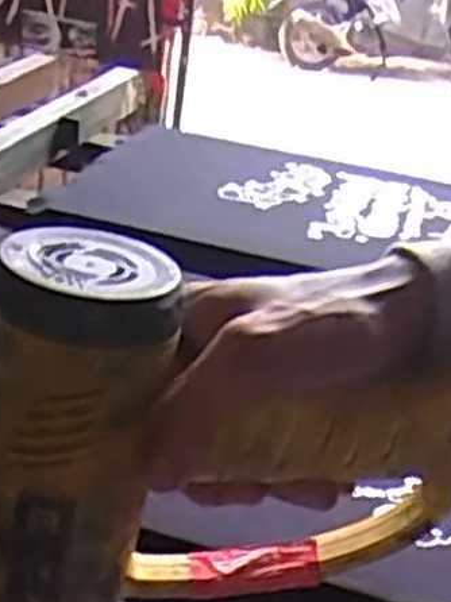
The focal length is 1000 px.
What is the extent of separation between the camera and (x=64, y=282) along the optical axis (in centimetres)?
34.0

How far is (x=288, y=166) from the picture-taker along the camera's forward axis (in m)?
1.273

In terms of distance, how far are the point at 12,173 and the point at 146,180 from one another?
7.01 inches

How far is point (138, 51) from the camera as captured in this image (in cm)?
287.7

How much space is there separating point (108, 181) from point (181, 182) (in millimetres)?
90

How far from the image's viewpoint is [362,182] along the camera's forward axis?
3.956 ft

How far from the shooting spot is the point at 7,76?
54.22 inches

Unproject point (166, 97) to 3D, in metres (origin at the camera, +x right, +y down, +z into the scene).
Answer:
(-0.166, -0.567, 2.805)

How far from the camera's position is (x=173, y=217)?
1146 mm

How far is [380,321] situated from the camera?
0.363 metres

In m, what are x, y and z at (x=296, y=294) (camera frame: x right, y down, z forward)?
(0.026, -0.002, 0.368)

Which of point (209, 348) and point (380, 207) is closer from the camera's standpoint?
point (209, 348)

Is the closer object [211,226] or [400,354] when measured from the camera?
[400,354]

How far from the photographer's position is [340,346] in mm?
360

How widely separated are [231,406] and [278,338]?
0.100ft

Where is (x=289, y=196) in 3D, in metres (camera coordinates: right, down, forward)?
(0.075, -0.124, 1.205)

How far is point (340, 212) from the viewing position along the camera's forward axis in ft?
3.864

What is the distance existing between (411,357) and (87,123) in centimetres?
99.4

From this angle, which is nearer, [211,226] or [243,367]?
[243,367]

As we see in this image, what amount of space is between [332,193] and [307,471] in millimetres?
858

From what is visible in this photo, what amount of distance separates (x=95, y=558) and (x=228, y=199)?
85.0 centimetres
